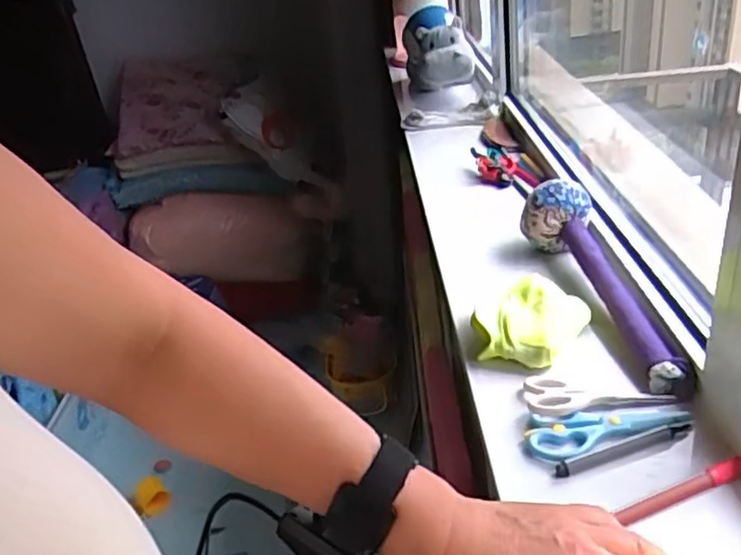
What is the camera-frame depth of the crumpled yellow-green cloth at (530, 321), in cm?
66.1
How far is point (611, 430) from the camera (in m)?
0.556
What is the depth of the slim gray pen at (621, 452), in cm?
54.3
